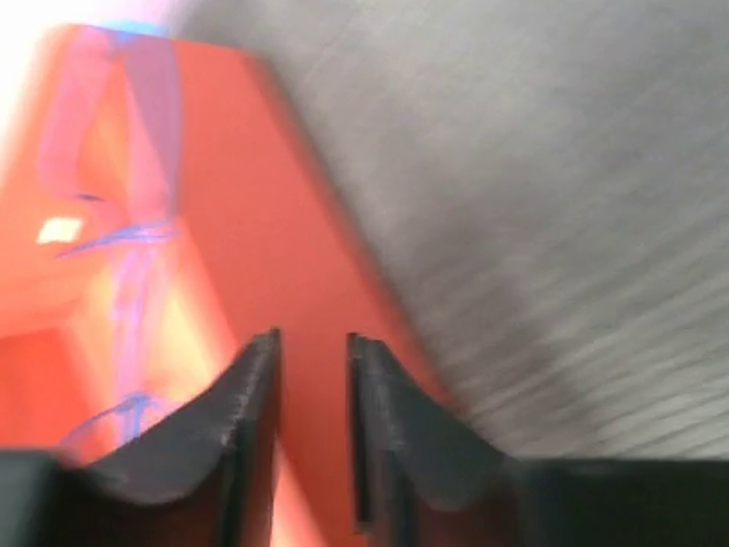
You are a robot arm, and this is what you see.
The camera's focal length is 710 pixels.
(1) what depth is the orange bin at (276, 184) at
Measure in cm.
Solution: Approx. 19.6 centimeters.
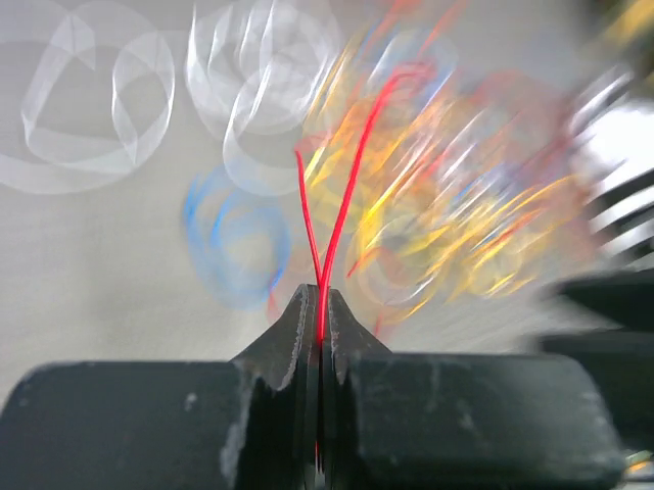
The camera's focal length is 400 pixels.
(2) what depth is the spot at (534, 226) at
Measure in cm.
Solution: Approx. 46.2 centimeters.
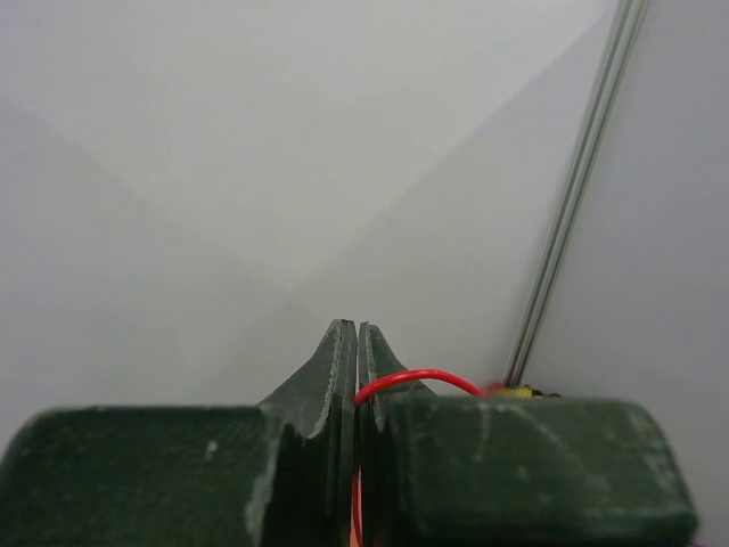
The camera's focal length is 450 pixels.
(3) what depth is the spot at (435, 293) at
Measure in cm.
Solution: Approx. 86.1 centimeters.
